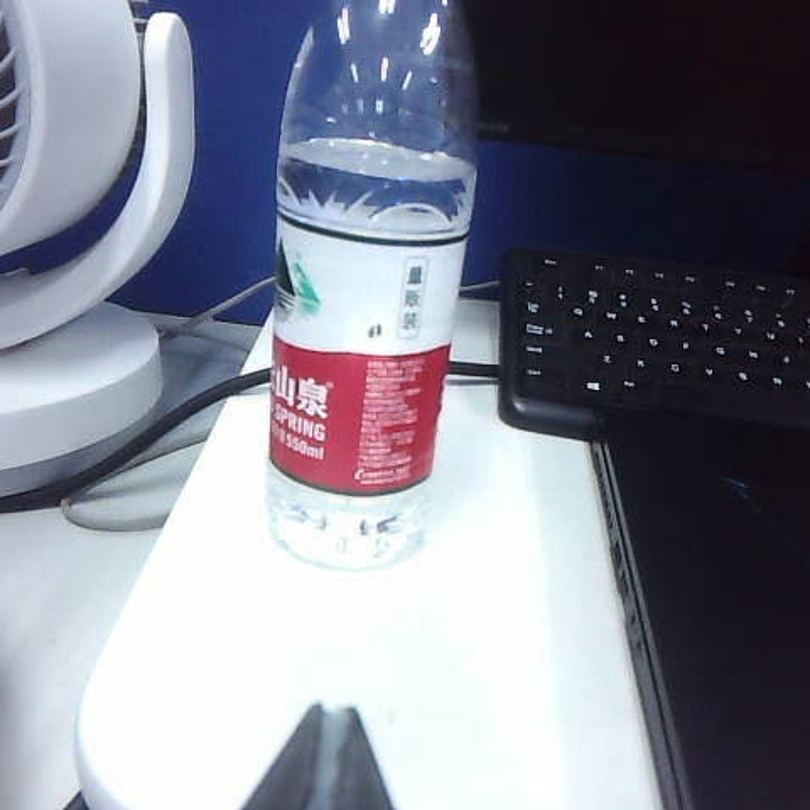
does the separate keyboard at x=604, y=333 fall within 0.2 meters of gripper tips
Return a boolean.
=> false
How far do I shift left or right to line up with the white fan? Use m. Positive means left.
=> 0.16
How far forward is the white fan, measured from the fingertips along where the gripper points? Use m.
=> 0.26
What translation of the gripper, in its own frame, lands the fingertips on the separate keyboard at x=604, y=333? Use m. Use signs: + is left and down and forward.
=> (-0.12, 0.10, 0.35)
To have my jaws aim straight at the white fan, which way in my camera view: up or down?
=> up
